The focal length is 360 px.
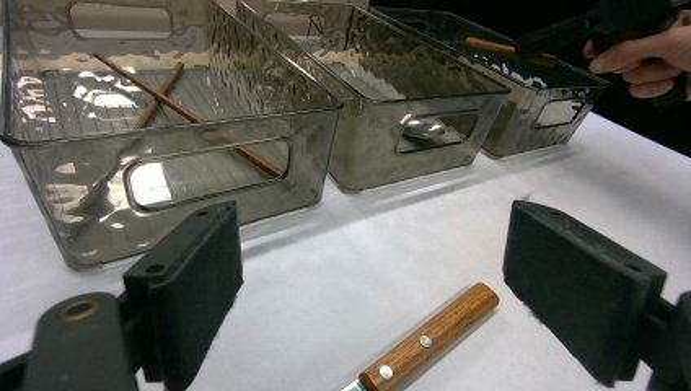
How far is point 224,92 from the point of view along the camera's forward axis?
0.355m

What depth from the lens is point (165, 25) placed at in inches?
13.95

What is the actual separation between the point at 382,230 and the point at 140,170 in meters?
0.170

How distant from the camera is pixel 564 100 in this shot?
0.355 m

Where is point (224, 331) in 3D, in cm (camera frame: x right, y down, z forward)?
(-5.8, 6.4, 16.8)

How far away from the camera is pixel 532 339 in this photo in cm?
19.7

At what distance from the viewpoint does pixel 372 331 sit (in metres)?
0.183

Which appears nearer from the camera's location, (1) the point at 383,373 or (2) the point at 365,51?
(1) the point at 383,373

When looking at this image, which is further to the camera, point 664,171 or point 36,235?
point 664,171

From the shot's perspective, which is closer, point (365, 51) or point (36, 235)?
point (36, 235)

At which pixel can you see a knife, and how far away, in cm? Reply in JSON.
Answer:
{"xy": [432, 339], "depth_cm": 17.4}

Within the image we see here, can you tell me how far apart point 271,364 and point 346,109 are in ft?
0.529

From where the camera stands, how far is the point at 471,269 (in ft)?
0.760

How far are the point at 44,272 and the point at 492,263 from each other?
0.257m

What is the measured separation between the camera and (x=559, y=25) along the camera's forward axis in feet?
1.097

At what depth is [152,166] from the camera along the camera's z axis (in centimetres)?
24.6

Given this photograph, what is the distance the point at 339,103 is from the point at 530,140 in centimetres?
25.6

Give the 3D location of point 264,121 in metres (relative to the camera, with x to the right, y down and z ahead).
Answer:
(-0.041, -0.038, 0.180)
